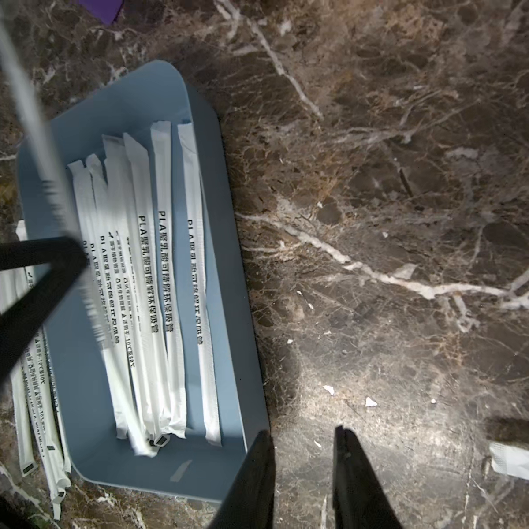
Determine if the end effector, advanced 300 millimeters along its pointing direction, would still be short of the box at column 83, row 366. Nope.
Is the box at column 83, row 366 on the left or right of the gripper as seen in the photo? To center on the box at column 83, row 366, the arm must translate left.
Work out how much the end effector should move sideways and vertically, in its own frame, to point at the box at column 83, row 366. Aligning the claw with the box at column 83, row 366 in the gripper frame takes 197 millimeters left and 102 millimeters down.
